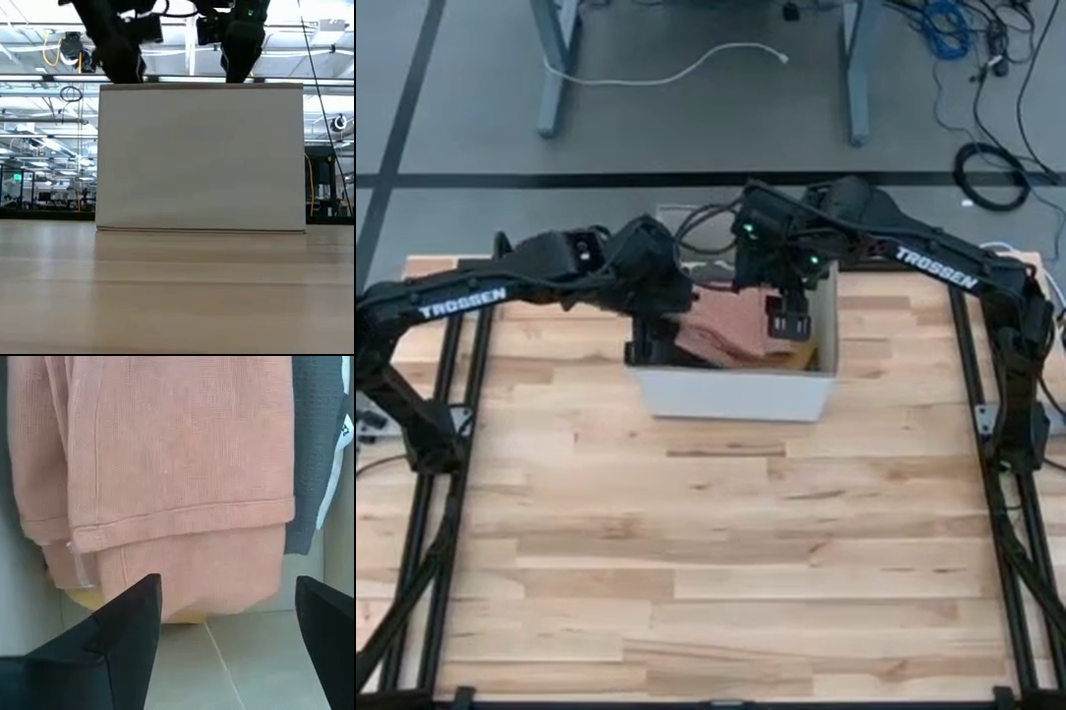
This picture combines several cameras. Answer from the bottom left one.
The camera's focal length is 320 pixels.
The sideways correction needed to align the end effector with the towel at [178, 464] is 2.3cm to the left.
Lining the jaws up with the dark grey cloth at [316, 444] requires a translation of 7.1cm to the right and 3.7cm up.
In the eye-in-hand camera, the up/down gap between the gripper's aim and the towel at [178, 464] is 2.8cm up.
